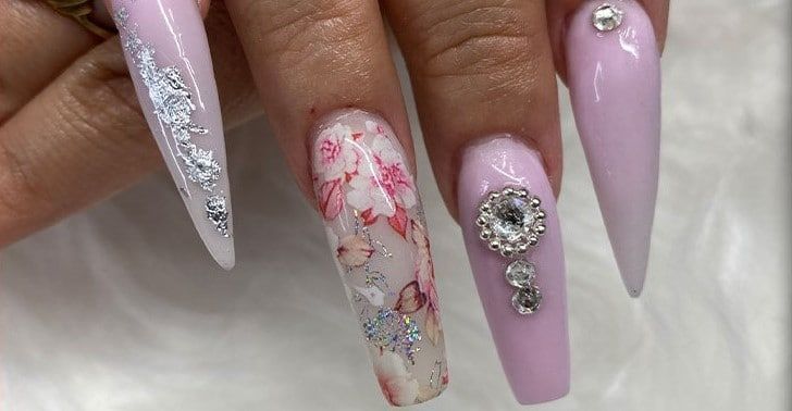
What's the minimum gripper opening that fits around the long coffin nail at <381, 251>?
1.3 cm
Can you estimate how wide the nail with rhinestone at <518, 270> actually is?
1.2 cm
Estimate the distance between the camera and the nail with rhinestone at <518, 270>.
19.7 cm
real length of the nail with rhinestone at <518, 270>?
3.7 cm
